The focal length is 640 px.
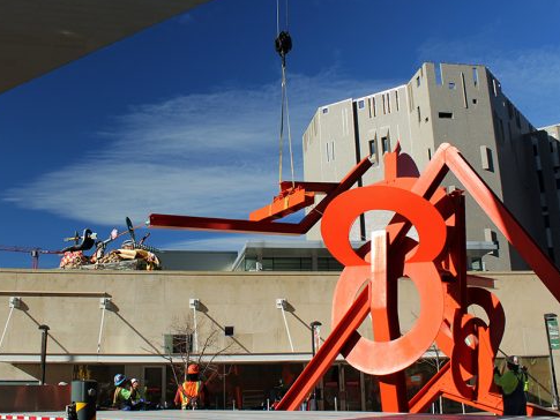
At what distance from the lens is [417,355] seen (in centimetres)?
1229

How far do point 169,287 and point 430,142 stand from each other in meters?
32.8

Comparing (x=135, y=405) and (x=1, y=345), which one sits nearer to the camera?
(x=135, y=405)

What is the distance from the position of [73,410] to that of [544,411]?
10383mm

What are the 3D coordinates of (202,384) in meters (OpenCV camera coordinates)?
(-1.62, 3.66, 13.47)

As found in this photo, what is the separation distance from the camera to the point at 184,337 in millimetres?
31285

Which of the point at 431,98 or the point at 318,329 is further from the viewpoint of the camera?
the point at 431,98

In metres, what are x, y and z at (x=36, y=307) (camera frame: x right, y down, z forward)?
(-11.70, 4.68, 30.85)

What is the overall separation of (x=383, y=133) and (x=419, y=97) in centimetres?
516

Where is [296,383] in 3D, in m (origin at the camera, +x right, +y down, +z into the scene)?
(0.33, 3.59, 13.32)

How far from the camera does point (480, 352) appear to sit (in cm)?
1498

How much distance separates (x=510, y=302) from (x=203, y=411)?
2693 centimetres

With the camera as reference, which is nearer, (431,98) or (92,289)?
(92,289)

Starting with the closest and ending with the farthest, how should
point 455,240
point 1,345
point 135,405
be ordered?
point 135,405, point 455,240, point 1,345

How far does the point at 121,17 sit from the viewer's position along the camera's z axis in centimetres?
454

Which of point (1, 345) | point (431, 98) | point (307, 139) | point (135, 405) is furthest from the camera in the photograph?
point (307, 139)

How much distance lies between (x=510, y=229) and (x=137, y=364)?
23.0 meters

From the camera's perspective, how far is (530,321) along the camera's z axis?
111 ft

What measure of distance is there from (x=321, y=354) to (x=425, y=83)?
1906 inches

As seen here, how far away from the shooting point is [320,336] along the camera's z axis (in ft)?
106

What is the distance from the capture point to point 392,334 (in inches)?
518

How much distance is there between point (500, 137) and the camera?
59488mm

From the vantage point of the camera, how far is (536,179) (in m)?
70.1
